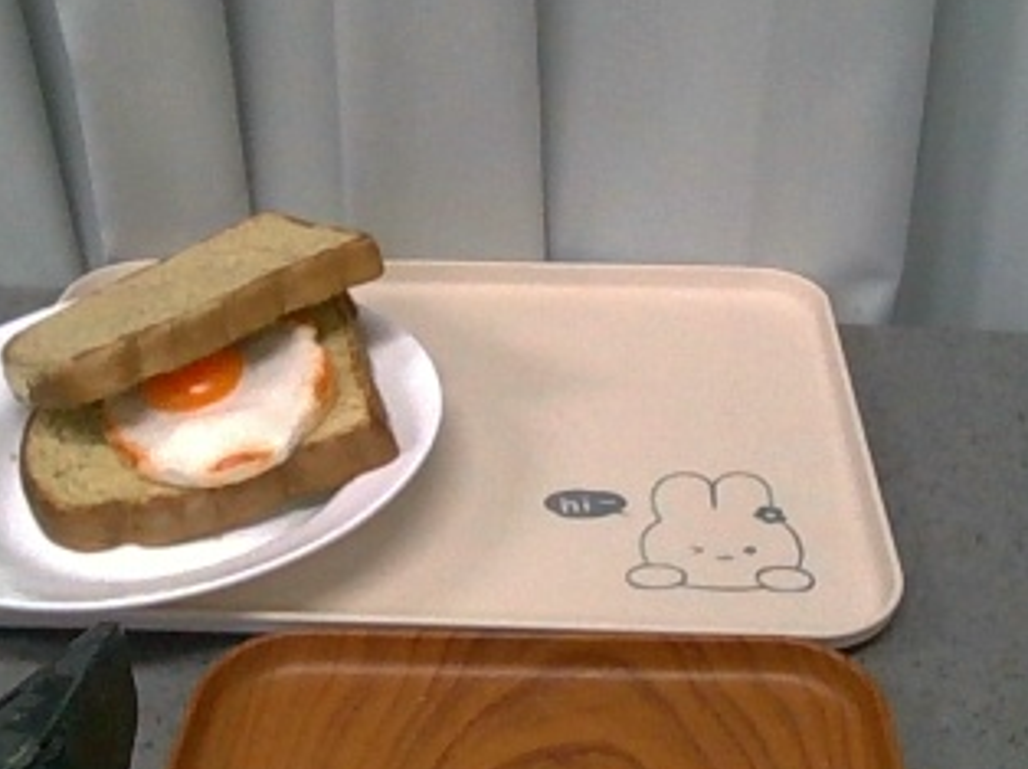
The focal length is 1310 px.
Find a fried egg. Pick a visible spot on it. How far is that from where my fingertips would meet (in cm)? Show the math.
Where the fingertips would meet: pixel (641, 655), depth ≈ 10.0 cm
Fried egg: pixel (227, 413), depth ≈ 49.7 cm
Ahead = object depth - fingertip depth = 49.7 - 10.0 = 39.7 cm
Right of the fingertips ≈ -12.7 cm
Down from the fingertips ≈ -0.3 cm
Distance = √(ahead² + right² + down²) = √(39.7² + (-12.7)² + (-0.3)²) = 41.7 cm
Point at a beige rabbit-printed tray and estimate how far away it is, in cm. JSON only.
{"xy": [649, 463], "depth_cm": 54.0}
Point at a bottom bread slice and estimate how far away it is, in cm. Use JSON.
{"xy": [90, 495], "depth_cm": 47.5}
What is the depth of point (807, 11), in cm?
57.3
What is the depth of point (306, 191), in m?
0.653
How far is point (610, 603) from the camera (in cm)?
46.9
